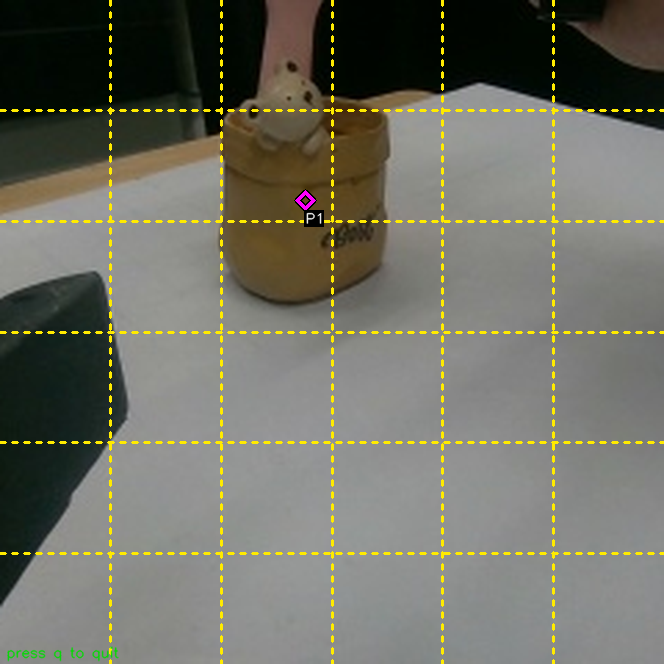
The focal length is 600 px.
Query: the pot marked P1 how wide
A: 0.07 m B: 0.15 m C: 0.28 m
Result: A
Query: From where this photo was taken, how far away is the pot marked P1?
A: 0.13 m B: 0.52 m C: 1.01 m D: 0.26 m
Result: D
